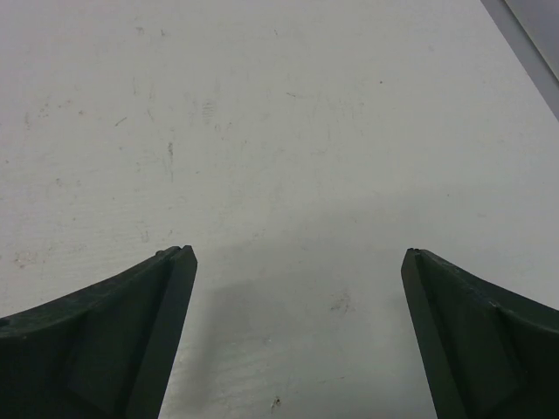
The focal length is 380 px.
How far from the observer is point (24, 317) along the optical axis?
0.085 metres

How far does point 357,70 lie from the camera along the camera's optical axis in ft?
0.877

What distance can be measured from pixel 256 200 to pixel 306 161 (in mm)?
39

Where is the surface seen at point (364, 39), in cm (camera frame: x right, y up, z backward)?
(6.5, 13.0, -28.4)

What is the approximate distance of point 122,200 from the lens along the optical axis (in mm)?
213

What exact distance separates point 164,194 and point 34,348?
0.507 feet

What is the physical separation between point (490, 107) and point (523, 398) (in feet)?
0.780

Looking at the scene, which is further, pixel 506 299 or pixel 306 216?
pixel 306 216

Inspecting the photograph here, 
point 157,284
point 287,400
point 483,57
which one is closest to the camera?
point 157,284

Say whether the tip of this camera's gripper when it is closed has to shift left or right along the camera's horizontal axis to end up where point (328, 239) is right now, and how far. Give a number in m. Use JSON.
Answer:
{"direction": "right", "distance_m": 0.019}

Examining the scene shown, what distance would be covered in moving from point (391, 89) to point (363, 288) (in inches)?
5.74

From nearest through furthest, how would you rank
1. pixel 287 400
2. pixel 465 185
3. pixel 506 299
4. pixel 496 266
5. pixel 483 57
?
pixel 506 299, pixel 287 400, pixel 496 266, pixel 465 185, pixel 483 57

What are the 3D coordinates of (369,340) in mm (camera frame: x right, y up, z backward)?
(43, -63, -179)

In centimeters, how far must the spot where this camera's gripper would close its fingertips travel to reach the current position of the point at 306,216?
6.3

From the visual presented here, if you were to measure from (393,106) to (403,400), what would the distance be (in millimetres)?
179

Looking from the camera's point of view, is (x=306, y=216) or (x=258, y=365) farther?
(x=306, y=216)

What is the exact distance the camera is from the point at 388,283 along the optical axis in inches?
7.58

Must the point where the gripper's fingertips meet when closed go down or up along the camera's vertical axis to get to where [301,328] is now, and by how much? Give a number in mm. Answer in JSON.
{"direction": "down", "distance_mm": 39}

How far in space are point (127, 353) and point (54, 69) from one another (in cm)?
23.3

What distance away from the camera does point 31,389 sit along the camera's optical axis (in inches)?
2.55

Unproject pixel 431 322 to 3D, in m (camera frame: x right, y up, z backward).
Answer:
(0.048, -0.036, -0.117)

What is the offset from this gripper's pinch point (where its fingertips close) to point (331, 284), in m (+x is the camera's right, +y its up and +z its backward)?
(0.019, -0.020, -0.043)

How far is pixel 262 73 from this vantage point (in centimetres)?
26.2

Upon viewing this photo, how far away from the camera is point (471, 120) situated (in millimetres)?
248

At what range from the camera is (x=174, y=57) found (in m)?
0.267

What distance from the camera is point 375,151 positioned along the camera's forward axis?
9.17 inches

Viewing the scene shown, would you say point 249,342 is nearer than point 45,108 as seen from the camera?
Yes
